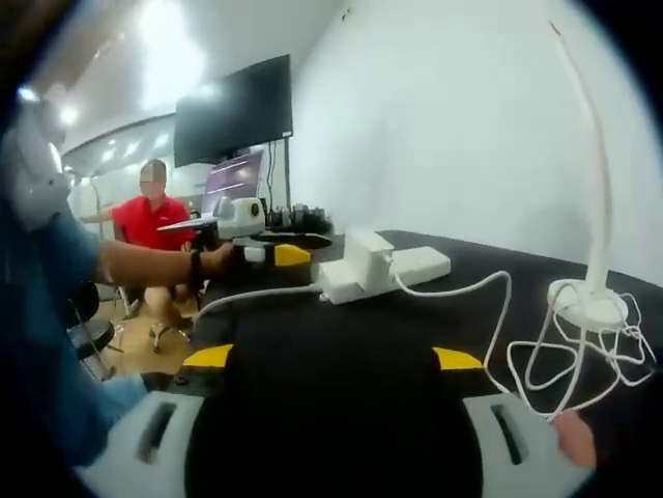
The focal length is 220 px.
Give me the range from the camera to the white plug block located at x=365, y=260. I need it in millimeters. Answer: Its depth is about 224 mm.
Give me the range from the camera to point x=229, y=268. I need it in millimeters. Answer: Its depth is about 342 mm.
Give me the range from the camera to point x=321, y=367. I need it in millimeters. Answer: Its depth is about 145 mm.
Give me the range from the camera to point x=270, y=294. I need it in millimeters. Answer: Its depth is about 281 mm.
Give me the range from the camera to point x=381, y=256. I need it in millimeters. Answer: Its depth is about 213 mm.
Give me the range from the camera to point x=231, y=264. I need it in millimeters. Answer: Its depth is about 337 mm.
